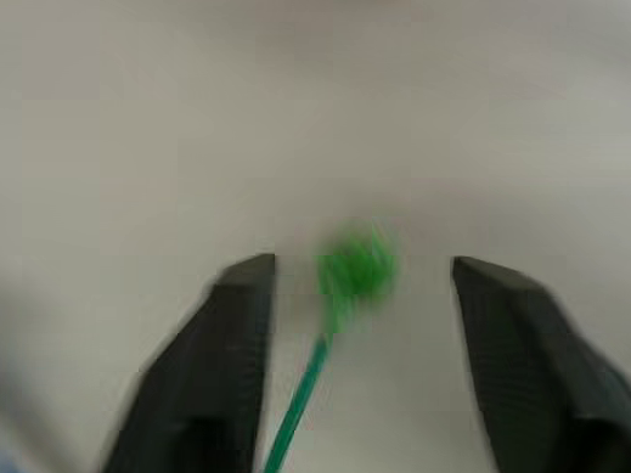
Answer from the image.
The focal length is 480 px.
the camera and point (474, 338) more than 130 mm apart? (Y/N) N
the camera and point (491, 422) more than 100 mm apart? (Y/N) N
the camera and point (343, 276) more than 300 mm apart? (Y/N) N
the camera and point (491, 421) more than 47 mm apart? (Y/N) Y
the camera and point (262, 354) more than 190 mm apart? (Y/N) N
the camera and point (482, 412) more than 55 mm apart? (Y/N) Y
